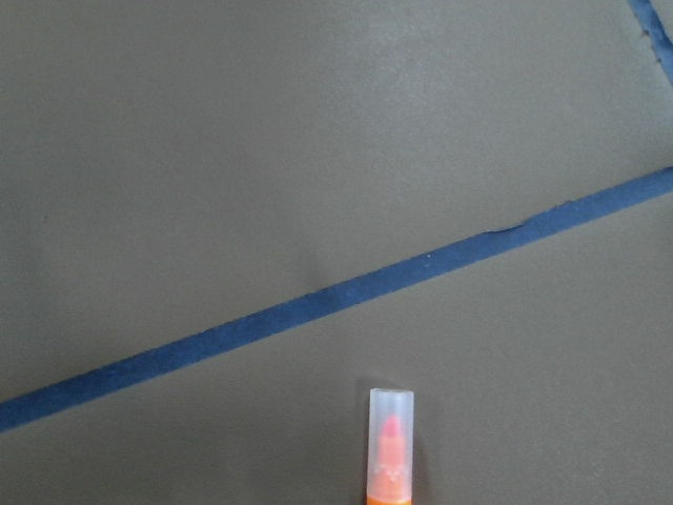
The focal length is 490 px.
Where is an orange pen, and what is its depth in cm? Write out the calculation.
Location: (391, 405)
Edges: (369, 446), (411, 447)
Size in pixels = √((411 - 369)² + (447 - 446)²) = 42 px
True size ≈ 1.5 cm
Depth = focal length · true size / size in pixels = 490 · 1.5 / 42 = 17.5 cm
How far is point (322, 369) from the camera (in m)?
0.182
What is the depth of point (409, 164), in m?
0.198
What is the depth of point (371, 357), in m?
0.184
